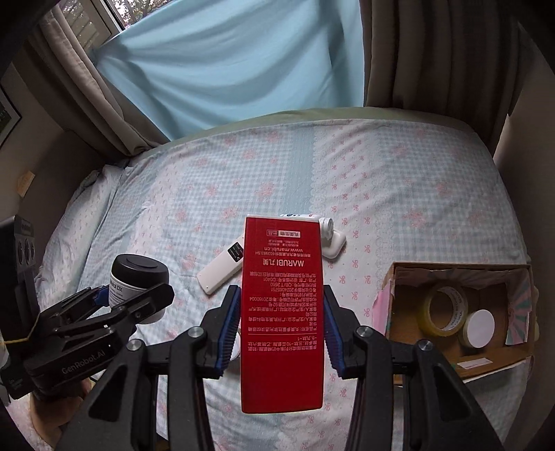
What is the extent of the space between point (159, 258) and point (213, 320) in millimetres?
457

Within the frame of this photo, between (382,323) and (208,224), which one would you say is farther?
(208,224)

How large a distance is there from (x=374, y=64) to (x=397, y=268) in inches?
21.32

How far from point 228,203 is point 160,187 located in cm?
28.8

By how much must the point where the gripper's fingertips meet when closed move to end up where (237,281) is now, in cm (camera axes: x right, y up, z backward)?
(-7.6, -4.6, -25.0)

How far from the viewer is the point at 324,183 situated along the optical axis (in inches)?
16.39

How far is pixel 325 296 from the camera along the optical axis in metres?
0.100

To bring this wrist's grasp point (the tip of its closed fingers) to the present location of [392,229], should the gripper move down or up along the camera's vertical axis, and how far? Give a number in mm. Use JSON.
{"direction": "up", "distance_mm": 47}

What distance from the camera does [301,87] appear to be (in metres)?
0.644

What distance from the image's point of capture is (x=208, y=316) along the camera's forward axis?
84 mm

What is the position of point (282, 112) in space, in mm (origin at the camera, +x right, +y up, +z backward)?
(14, 375, -571)

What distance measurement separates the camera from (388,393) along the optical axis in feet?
0.141

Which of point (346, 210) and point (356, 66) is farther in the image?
point (356, 66)

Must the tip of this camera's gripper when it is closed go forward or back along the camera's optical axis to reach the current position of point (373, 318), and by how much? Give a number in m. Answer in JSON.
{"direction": "forward", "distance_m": 0.151}

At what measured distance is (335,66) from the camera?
0.545 m

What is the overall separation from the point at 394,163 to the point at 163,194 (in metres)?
0.614

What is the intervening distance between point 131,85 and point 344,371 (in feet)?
3.732

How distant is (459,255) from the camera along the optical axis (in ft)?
0.895

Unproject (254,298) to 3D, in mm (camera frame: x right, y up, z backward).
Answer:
(-11, -28, -94)

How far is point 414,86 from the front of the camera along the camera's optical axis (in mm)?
405

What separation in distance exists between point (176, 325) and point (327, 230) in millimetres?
342

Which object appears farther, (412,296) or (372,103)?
(372,103)

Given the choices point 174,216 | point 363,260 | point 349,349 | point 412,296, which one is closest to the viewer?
point 349,349

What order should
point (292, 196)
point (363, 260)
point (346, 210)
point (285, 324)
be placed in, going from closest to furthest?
1. point (285, 324)
2. point (363, 260)
3. point (346, 210)
4. point (292, 196)

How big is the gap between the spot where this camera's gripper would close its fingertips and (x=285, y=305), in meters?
0.035

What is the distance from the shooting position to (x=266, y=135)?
52.9 cm

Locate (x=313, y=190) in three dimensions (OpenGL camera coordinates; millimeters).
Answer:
(70, 91, -417)
